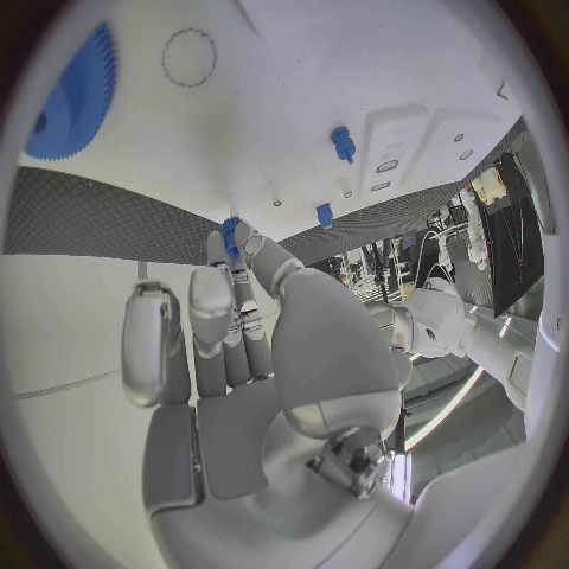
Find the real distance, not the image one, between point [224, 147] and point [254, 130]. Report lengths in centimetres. about 2.2 cm
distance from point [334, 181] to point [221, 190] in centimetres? about 11.9 cm
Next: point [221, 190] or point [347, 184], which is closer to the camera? point [221, 190]
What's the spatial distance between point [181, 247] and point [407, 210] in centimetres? about 45.6 cm
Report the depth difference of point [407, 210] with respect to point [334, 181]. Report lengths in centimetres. about 12.6 cm
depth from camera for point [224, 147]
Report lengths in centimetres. about 9.0 cm
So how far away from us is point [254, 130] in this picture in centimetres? about 8.5 cm
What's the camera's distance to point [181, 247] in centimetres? about 21.6 cm
